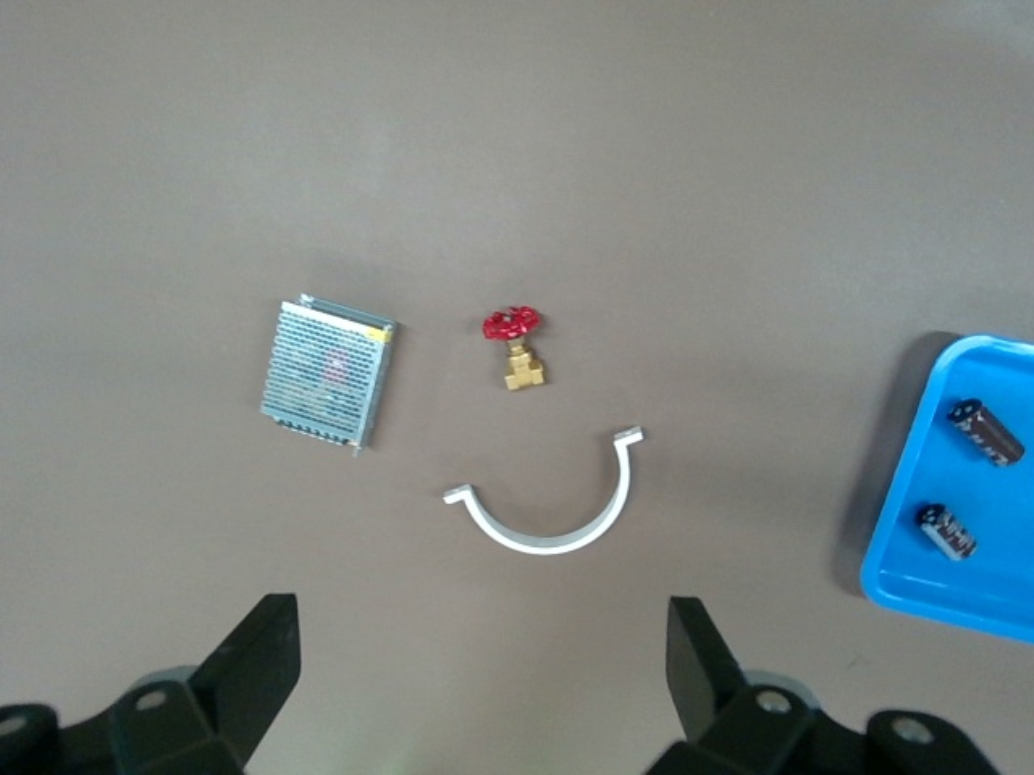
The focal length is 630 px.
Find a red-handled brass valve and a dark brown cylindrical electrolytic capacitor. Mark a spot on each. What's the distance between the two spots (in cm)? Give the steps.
Red-handled brass valve: pixel (508, 326), depth: about 55.4 cm
Dark brown cylindrical electrolytic capacitor: pixel (966, 415), depth: about 54.8 cm
Gap in the image plane: about 41.3 cm
Depth gap = 55.4 - 54.8 = 0.6 cm
Total distance = sqrt(gap in the image plane^2 + depth gap^2) = sqrt(41.3^2 + 0.6^2) = 41.3 cm
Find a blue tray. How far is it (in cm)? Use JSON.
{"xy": [986, 590], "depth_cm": 60.2}
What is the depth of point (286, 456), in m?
0.638
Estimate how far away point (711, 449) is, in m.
0.601
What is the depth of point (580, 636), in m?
0.648
